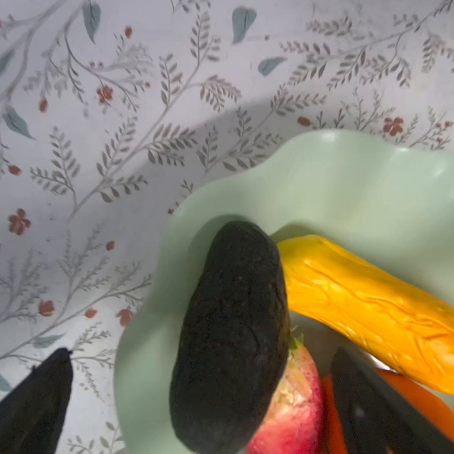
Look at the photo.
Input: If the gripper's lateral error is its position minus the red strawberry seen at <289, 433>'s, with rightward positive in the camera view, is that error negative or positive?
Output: Negative.
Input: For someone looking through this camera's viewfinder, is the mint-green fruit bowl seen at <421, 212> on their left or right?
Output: Right.
